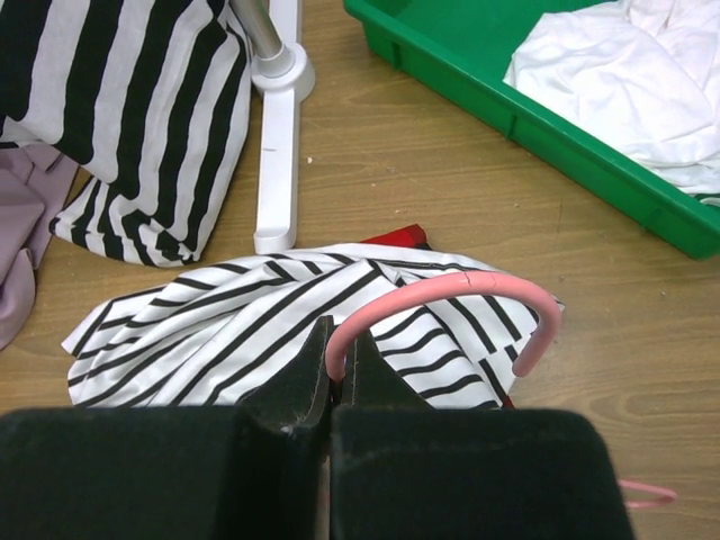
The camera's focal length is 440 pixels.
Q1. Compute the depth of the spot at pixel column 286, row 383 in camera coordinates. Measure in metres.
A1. Around 0.091 metres.

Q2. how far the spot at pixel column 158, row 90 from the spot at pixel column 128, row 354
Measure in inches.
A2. Around 7.3 inches.

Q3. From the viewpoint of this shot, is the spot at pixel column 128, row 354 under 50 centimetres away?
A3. Yes.

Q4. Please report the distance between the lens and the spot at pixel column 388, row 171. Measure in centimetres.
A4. Around 38.5 centimetres.

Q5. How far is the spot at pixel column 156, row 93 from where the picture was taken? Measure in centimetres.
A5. Around 30.6 centimetres.

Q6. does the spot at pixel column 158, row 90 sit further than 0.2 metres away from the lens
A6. Yes.

